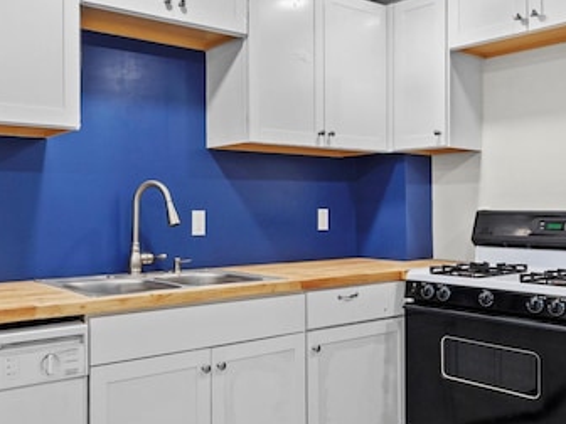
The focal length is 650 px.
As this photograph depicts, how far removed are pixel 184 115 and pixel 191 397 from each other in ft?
4.44

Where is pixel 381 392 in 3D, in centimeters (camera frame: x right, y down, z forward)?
(43, 81, 294)

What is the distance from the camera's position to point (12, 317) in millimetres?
1826

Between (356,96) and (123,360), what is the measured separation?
1871 mm

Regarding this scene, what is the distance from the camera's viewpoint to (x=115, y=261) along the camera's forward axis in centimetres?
276

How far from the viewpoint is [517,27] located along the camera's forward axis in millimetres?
3027

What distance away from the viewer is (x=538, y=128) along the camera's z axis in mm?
3299

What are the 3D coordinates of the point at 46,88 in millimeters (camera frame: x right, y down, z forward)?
(-840, -439, 2221)

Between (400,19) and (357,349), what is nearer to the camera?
(357,349)

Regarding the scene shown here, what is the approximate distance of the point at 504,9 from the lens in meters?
3.07

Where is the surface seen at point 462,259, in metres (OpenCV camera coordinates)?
(0.97, 0.26, 3.63)

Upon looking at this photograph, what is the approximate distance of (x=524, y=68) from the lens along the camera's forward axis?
3.35 metres

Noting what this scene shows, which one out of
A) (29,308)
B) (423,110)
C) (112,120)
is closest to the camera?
(29,308)

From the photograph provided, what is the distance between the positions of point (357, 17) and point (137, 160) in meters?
1.37

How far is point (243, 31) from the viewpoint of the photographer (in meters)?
2.84

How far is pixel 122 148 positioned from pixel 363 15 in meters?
1.45

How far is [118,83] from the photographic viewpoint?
9.11 feet

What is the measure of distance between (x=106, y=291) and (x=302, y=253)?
1.43 m

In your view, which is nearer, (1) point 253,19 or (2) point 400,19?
(1) point 253,19

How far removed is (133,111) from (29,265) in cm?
81

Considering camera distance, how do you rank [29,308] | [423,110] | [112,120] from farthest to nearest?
[423,110]
[112,120]
[29,308]

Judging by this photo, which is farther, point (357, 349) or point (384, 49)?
point (384, 49)

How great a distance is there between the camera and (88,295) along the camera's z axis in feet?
6.93
